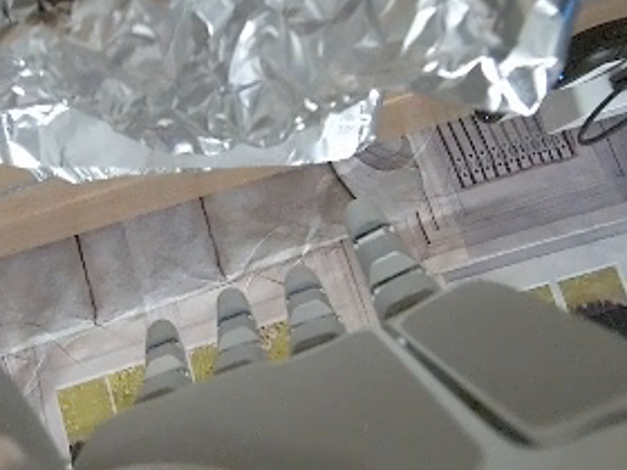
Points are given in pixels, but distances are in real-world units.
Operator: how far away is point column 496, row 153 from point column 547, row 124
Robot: approximately 6 centimetres
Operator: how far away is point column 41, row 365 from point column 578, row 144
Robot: approximately 72 centimetres
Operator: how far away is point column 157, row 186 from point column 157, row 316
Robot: approximately 19 centimetres
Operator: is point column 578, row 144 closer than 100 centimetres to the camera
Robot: yes
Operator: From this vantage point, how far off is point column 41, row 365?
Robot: approximately 62 centimetres
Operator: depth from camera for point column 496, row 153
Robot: approximately 69 centimetres
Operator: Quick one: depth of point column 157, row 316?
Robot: approximately 63 centimetres
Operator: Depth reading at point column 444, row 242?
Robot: approximately 66 centimetres
